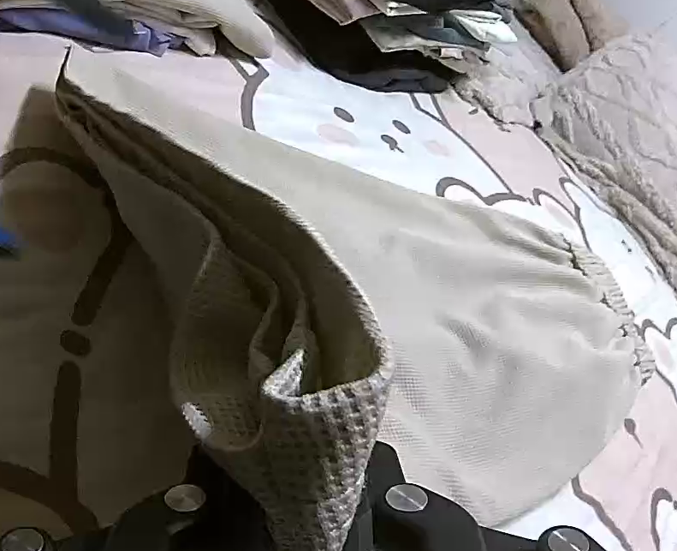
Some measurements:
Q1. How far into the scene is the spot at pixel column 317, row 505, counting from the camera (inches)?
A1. ~3.0 in

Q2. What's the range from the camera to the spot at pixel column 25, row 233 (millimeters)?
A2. ~226 mm

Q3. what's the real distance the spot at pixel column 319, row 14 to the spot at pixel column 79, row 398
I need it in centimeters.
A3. ~49.9 cm

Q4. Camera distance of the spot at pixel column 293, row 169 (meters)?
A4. ~0.375 m

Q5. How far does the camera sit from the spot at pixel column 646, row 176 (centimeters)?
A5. ~78.5 cm

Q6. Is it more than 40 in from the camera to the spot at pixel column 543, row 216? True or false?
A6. false

